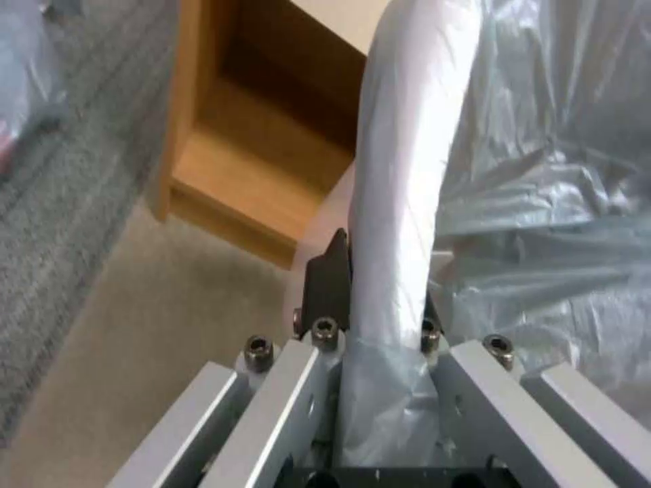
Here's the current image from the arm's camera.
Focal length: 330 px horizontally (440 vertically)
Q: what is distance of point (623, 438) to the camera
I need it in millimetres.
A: Point (623, 438) lies at roughly 66 mm from the camera.
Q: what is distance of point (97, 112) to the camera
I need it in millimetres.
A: Point (97, 112) lies at roughly 472 mm from the camera.
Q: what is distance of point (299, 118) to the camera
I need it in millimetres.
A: Point (299, 118) lies at roughly 576 mm from the camera.
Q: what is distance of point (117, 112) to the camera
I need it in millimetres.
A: Point (117, 112) lies at roughly 490 mm from the camera.
